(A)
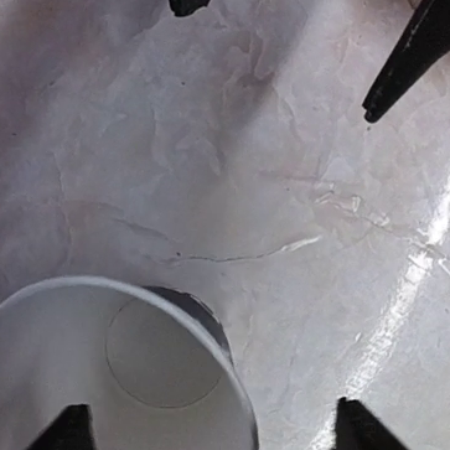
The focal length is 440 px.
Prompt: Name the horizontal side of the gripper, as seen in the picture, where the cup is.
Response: Left.

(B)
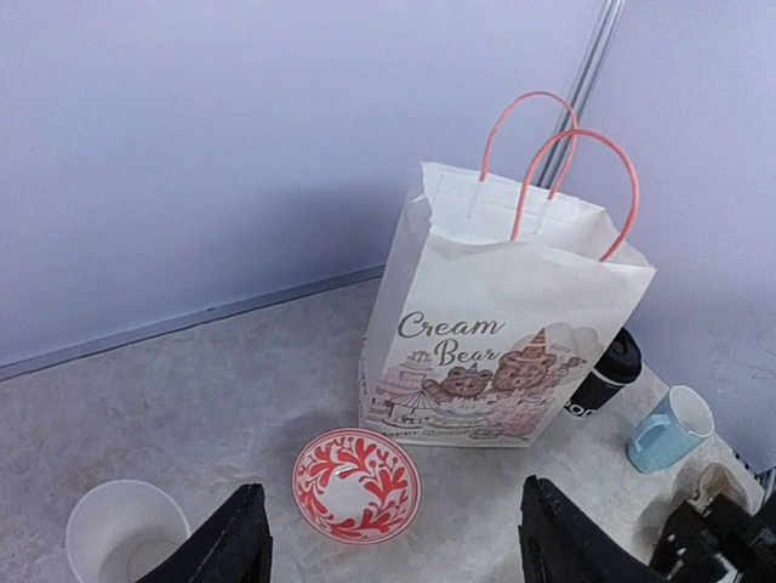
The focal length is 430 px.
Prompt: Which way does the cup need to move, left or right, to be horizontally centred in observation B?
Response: Right.

